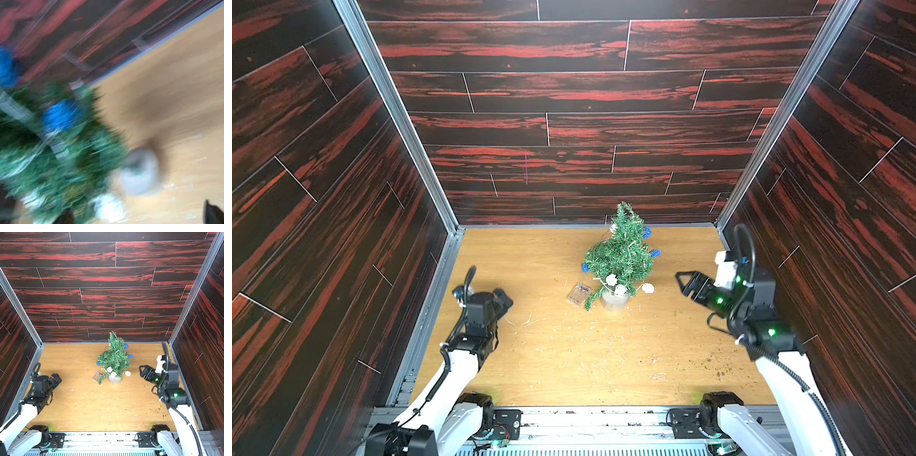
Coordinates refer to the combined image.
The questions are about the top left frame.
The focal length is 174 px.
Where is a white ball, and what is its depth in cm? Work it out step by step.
Pixel: (110, 207)
Edges: (94, 211), (124, 204)
Apparent size = √((124 − 94)² + (211 − 204)²) = 31 px
Actual size ≈ 3.5 cm
Distance = focal length × actual size / apparent size = 174 × 3.5 / 31 = 19.6 cm
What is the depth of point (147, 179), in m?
0.343
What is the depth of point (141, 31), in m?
0.556
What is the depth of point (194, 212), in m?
0.318
